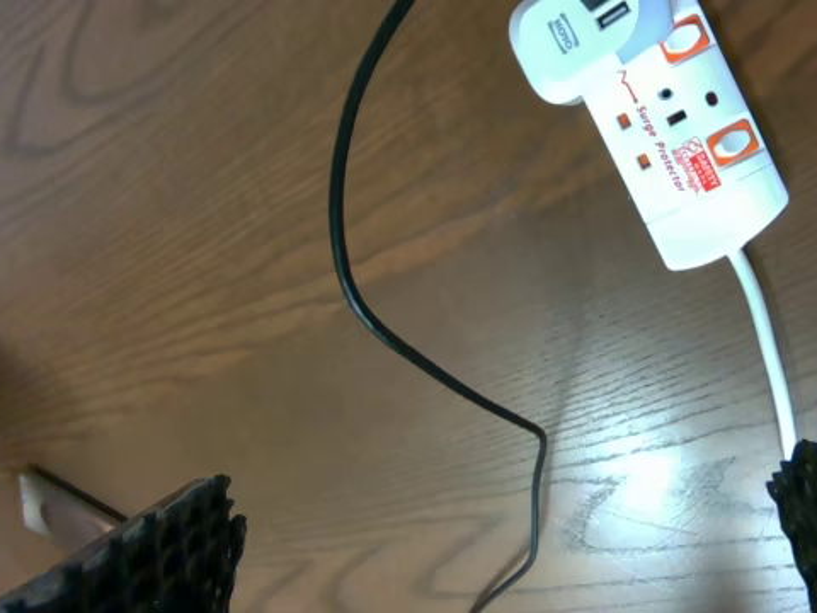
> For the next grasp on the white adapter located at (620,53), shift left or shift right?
right
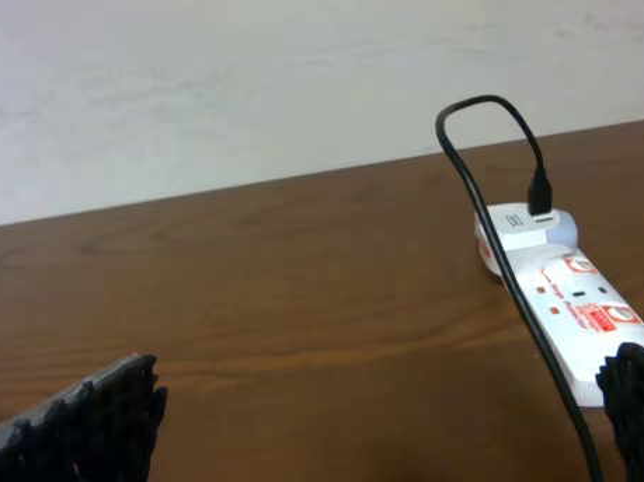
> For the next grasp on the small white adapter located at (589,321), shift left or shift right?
right
